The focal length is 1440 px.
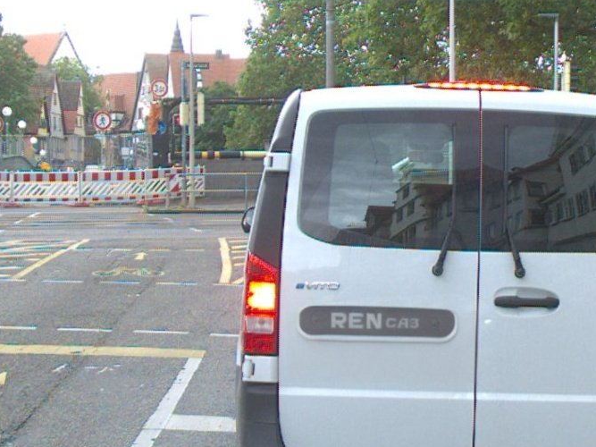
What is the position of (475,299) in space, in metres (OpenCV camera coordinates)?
(0.67, 0.27, 5.42)

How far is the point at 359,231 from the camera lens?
548 cm

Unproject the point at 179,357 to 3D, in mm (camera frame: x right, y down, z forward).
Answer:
(-956, 1030, 11776)

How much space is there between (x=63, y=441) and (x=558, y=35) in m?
42.0

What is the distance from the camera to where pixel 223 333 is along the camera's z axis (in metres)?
13.6

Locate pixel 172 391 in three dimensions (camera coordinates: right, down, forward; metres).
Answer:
(-0.87, 1.11, 10.18)

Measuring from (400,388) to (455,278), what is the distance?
0.45 m

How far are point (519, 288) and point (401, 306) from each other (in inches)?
17.7

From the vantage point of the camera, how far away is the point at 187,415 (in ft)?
30.8

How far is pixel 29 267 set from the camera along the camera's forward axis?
20.0m

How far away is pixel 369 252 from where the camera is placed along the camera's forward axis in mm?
5436

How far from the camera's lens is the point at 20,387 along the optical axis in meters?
10.4

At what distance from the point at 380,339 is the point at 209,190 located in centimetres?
4287

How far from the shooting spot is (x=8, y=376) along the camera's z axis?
1070 centimetres

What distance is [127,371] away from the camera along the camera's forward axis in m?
11.1

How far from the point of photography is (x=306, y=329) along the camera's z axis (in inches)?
214
